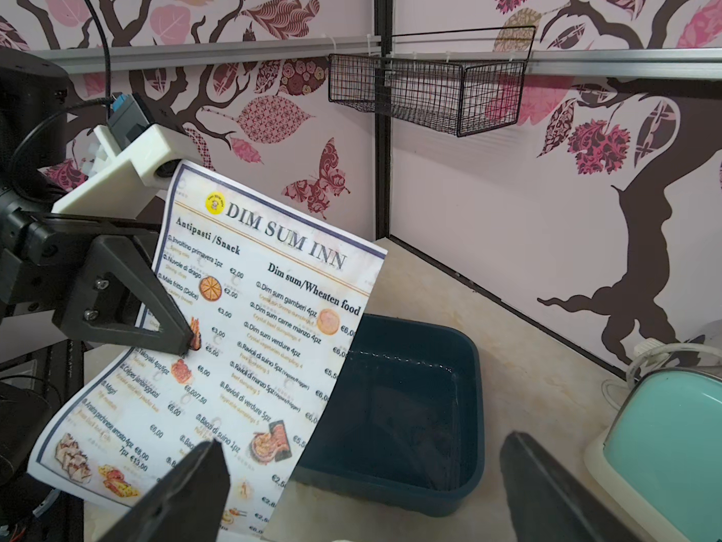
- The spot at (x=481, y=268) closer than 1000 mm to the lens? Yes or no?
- yes
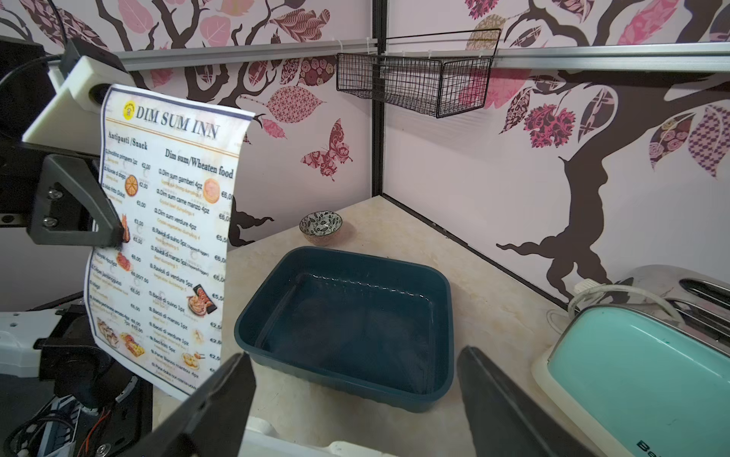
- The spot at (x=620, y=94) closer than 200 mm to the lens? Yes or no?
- no
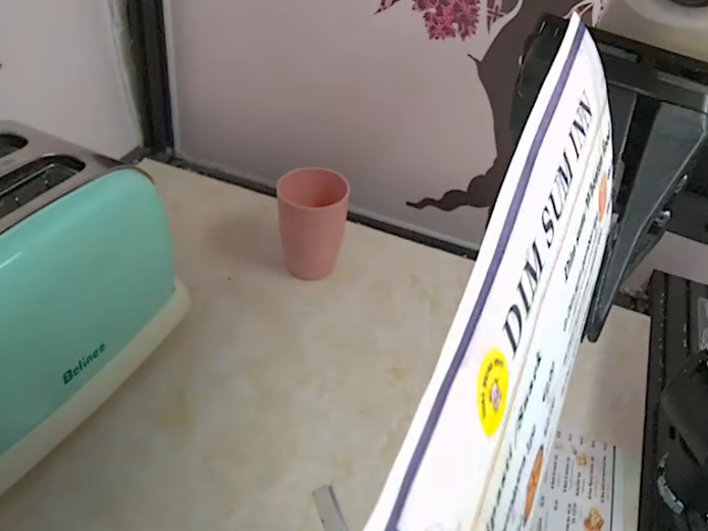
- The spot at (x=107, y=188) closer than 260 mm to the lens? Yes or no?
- no
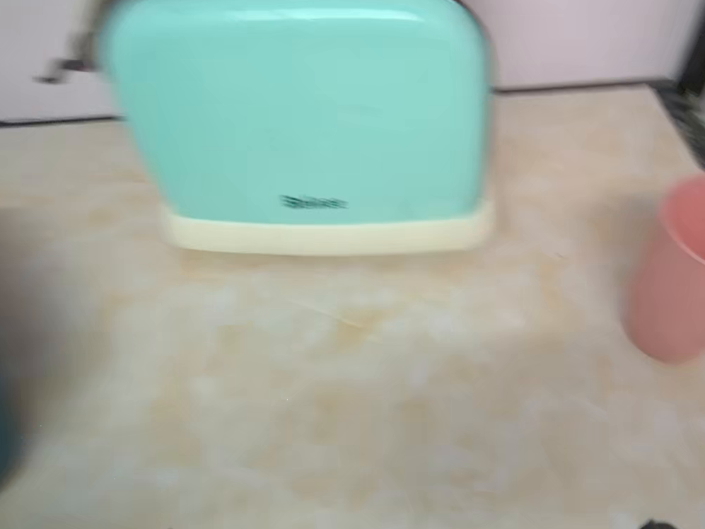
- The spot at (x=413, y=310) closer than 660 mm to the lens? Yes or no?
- yes
